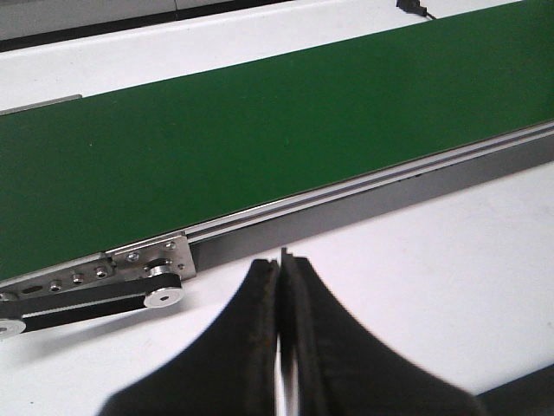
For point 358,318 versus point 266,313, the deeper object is point 358,318.
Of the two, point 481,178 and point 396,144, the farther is point 481,178.
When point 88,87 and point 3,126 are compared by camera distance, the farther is point 88,87.
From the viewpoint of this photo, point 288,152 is thirty-three centimetres away.
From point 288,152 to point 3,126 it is twenty-three centimetres.
